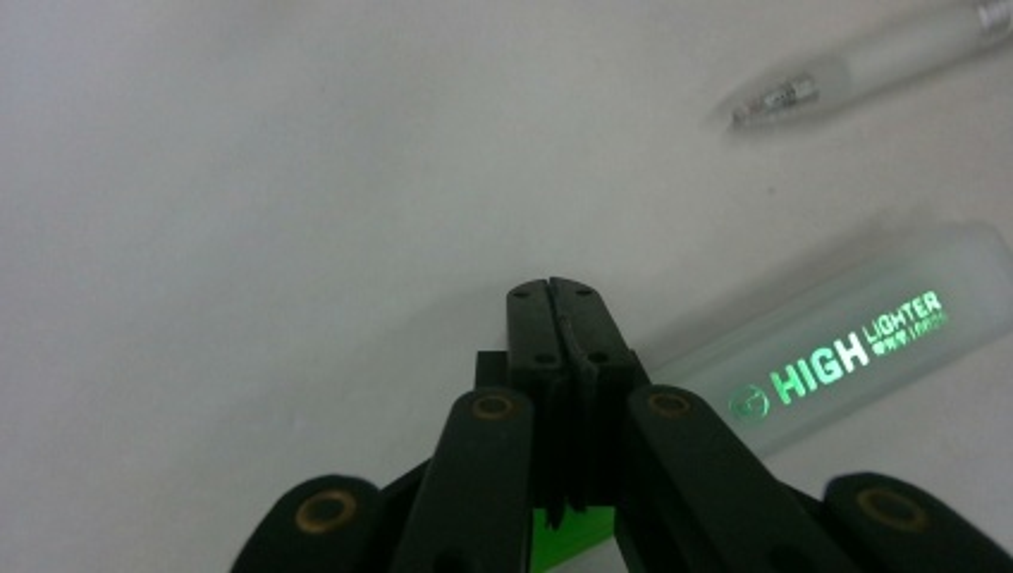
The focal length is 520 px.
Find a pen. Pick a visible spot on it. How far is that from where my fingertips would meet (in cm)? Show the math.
Where the fingertips would meet: pixel (550, 321), depth: about 11.4 cm
Pen: pixel (959, 29), depth: about 11.3 cm
Forward = object depth - fingertip depth = 11.3 - 11.4 = -0.1 cm
Right of the fingertips: about 8.9 cm
Down from the fingertips: about -6.4 cm
Straight-line distance = sqrt(forward^2 + right^2 + down^2) = sqrt((-0.1)^2 + 8.9^2 + (-6.4)^2) = 11.0 cm
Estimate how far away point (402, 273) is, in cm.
11.2
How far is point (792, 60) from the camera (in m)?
0.120
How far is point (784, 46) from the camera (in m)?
0.120
